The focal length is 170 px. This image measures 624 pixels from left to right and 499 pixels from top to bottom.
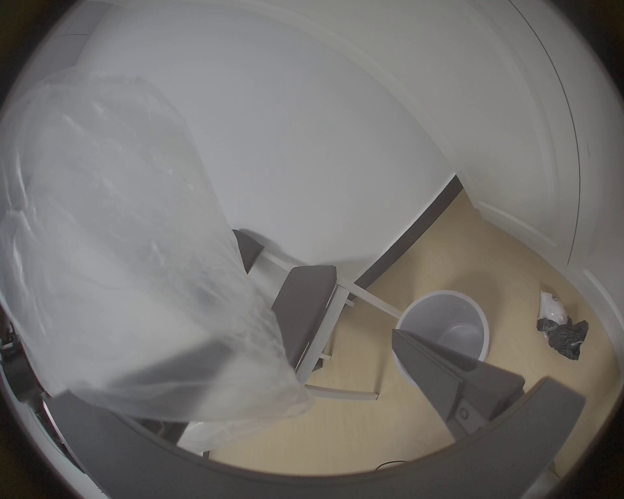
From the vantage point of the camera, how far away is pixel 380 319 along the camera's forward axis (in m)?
0.72

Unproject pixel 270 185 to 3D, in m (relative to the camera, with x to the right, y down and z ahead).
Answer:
(-0.164, -0.259, 0.631)

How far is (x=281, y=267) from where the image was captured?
77.5 cm

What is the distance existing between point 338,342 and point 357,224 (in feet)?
2.11

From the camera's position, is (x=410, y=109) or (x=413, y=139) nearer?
(x=410, y=109)

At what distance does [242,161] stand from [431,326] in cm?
86.3

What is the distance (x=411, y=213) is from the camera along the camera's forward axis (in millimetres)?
702

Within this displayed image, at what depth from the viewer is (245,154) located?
56.3cm

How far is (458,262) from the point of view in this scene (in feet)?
1.71

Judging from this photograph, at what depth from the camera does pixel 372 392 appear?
0.52 m

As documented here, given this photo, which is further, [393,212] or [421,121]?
[393,212]

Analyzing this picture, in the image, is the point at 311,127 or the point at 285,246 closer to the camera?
the point at 311,127

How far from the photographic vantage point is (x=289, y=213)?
69.5 cm

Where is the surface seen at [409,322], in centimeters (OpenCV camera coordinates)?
(26.2, 19.1, 38.8)

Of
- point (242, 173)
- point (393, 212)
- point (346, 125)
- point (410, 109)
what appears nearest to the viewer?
point (410, 109)

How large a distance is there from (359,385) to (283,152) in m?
1.00

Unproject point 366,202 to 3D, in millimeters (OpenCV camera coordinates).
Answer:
(231, -203, 677)

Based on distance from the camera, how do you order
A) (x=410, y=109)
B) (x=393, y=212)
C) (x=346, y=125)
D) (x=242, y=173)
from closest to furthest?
(x=410, y=109) < (x=346, y=125) < (x=242, y=173) < (x=393, y=212)

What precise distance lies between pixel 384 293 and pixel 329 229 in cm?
42.5

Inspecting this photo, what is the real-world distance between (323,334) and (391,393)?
40.1cm

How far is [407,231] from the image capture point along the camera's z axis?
0.74 metres

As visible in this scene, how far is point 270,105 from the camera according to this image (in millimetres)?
474

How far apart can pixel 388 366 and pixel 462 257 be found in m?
0.52
